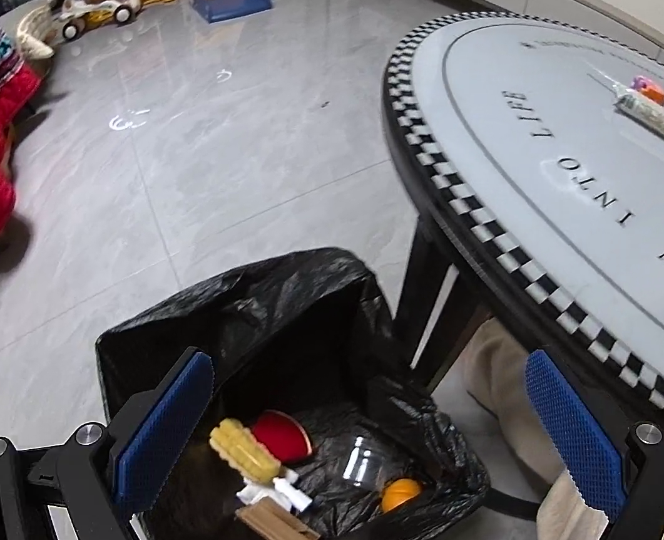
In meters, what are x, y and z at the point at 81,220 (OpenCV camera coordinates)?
(-0.605, -0.110, 0.782)

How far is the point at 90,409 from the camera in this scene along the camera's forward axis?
0.530m

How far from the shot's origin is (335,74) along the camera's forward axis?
1.150 meters

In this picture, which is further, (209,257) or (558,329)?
(209,257)

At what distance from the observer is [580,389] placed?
0.079 metres

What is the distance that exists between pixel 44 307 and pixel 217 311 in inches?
20.76

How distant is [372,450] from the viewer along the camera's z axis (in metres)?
0.473

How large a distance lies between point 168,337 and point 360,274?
23.6 centimetres

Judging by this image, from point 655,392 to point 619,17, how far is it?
1554 mm

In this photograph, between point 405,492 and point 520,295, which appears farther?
point 405,492

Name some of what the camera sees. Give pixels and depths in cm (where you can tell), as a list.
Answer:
- small orange ball (401, 493)
- red bowl (285, 433): 49.7 cm
- bin bag (245, 305): 41.0 cm

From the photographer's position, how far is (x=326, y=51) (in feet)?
4.187

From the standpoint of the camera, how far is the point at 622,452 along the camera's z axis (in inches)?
2.22

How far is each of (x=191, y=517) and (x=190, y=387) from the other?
15.07 inches

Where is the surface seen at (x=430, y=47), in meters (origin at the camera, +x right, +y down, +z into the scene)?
(0.105, -0.247, 0.369)

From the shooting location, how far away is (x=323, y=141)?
924 mm

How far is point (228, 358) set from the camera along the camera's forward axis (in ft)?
1.396
